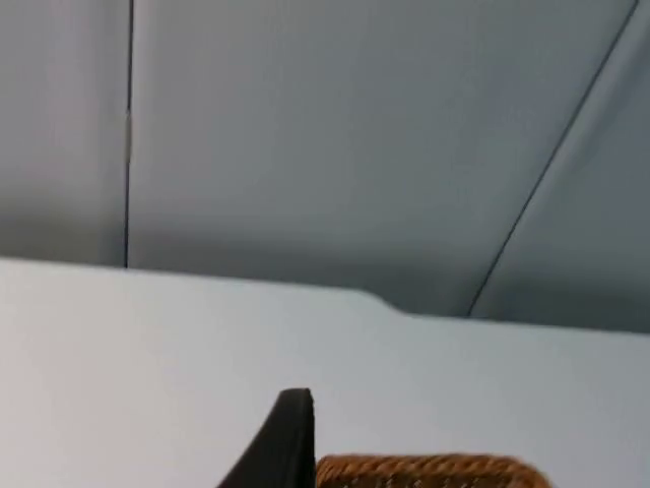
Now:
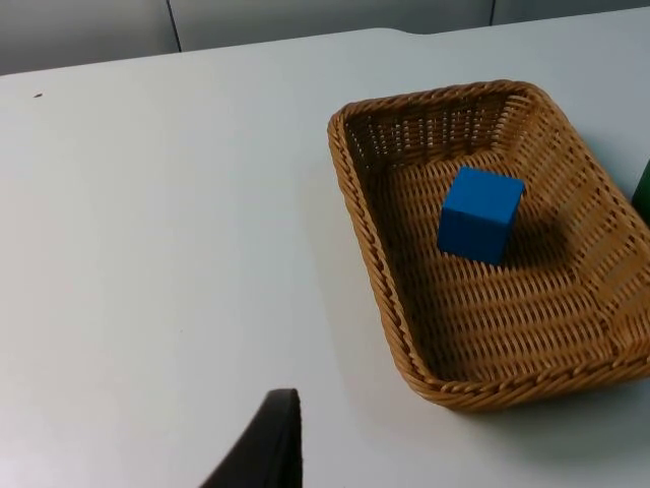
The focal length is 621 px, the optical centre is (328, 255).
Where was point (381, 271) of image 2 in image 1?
out of view
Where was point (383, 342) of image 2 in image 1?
out of view
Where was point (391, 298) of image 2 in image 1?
out of view
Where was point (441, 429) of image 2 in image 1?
out of view
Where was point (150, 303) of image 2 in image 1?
out of view
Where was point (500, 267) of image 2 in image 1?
out of view
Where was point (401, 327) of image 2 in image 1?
out of view
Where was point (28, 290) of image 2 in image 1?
out of view
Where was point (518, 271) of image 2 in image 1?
out of view
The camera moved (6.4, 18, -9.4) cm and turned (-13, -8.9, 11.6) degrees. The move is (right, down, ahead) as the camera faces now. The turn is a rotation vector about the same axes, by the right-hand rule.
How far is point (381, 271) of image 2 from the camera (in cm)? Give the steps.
In image 1: out of view, so can't triangulate
Depth ~ 43.3 cm
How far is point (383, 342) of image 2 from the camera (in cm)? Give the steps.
In image 1: out of view, so can't triangulate
Depth ~ 47.4 cm
